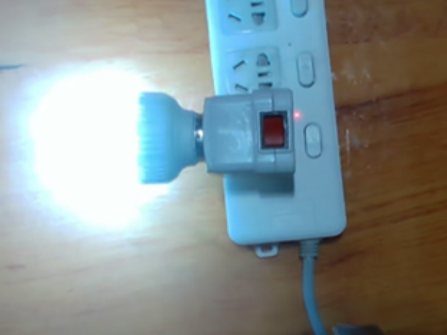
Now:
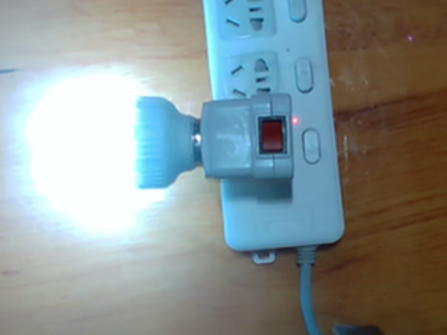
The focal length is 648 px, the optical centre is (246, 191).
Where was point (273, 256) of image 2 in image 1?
[276, 250]
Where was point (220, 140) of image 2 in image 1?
[222, 135]
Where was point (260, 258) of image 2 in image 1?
[263, 251]
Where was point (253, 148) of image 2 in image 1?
[255, 143]
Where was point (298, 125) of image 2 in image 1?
[299, 120]
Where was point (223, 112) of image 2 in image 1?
[225, 108]
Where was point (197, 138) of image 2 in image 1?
[199, 134]
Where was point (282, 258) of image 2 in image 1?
[285, 251]
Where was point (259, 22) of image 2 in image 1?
[261, 16]
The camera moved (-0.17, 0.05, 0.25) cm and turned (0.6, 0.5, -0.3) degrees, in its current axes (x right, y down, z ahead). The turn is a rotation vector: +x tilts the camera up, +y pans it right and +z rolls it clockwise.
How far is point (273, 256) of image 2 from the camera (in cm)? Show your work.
Match in image 1: (276, 250)
Lens distortion: small
Corrected for the turn = (276, 250) rotated by (-0.6, -0.5, 0.3) degrees = (270, 257)
Shift in x = 270 - 273 = -3 px, too small to triangulate
Depth ≈ 40.1 cm
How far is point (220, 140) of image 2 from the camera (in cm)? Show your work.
Match in image 1: (222, 135)
Lens distortion: small
Corrected for the turn = (222, 135) rotated by (-0.6, -0.5, 0.3) degrees = (217, 142)
Shift in x = 217 - 220 = -3 px, too small to triangulate
Depth ≈ 32.1 cm
